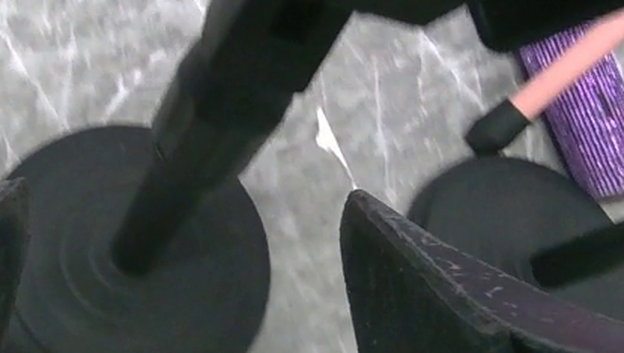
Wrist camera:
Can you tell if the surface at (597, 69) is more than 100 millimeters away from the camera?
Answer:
Yes
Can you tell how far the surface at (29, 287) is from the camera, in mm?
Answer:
About 210 millimeters
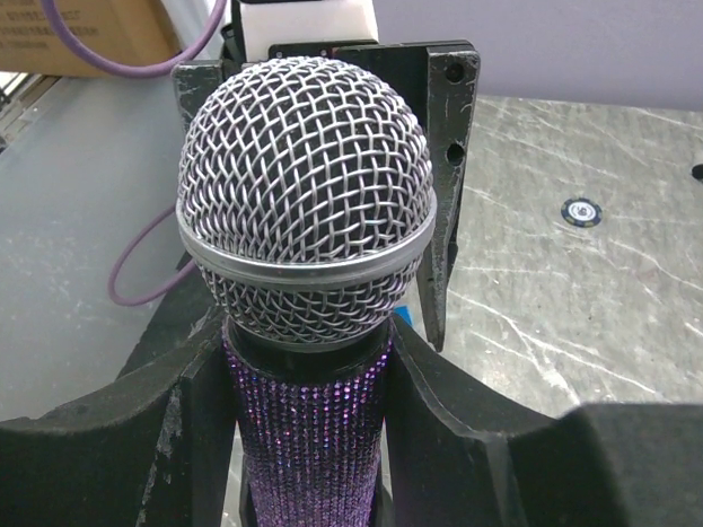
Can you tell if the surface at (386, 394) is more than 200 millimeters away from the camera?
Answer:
No
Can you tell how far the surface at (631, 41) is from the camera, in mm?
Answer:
About 601 millimeters
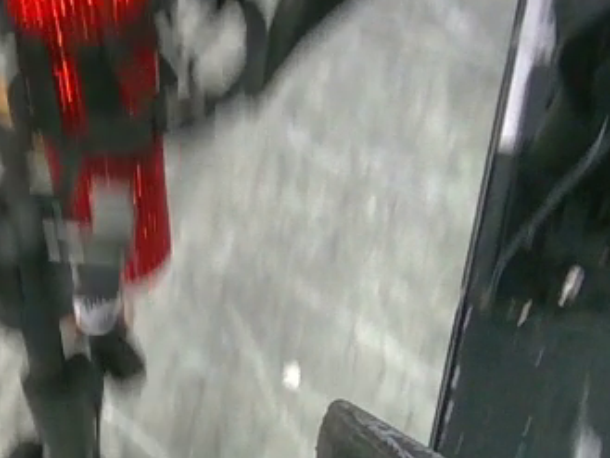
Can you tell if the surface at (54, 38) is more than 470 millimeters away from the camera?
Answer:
No
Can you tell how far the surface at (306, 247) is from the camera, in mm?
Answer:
About 474 millimeters
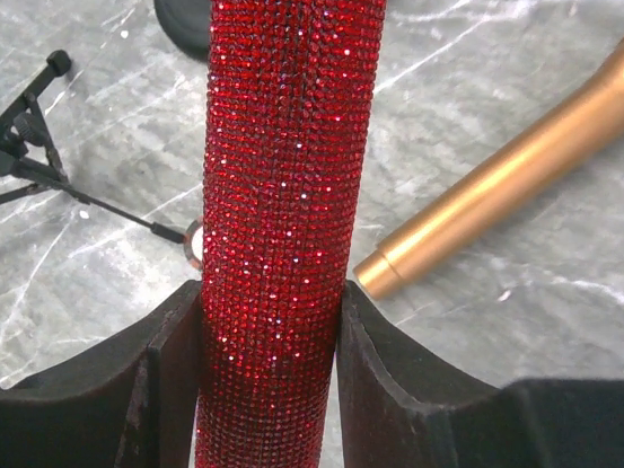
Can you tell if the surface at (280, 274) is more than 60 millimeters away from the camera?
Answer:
Yes
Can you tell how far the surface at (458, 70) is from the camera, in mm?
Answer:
About 321 millimeters
